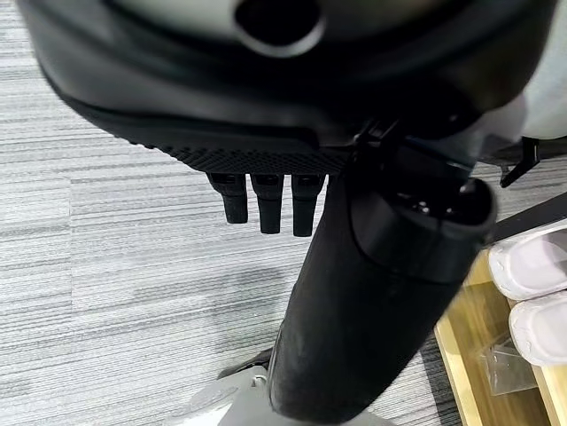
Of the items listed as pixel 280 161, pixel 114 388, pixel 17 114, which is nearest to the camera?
pixel 280 161

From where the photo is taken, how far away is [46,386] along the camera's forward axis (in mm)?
466

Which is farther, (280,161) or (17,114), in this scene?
(17,114)

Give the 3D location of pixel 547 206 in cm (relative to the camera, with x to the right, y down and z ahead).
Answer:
(27.7, -1.9, 29.4)

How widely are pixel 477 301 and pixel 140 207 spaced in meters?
0.717

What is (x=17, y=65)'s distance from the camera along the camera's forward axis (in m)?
0.623

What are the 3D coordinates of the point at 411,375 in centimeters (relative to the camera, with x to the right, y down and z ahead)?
(24.4, 32.2, 56.8)

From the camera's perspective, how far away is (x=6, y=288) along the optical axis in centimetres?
49.5

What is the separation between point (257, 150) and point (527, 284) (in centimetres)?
41.8

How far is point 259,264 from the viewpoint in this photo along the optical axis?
22.84 inches

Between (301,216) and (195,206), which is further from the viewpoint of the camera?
(195,206)

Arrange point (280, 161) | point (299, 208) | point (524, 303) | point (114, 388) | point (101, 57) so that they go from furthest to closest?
point (114, 388), point (524, 303), point (299, 208), point (280, 161), point (101, 57)

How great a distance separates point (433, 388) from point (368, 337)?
665mm

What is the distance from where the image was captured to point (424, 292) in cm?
5.1

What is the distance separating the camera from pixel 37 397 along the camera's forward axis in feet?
1.507

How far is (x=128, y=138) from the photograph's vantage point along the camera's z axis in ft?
0.220

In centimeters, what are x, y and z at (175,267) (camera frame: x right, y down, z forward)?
(-24.9, 9.1, 55.3)

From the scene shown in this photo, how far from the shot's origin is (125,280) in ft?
1.748

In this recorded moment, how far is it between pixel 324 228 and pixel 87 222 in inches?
25.92

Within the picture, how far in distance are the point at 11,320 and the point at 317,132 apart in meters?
0.708

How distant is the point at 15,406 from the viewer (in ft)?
1.472

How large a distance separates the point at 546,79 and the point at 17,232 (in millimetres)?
1064

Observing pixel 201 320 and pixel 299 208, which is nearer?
pixel 299 208
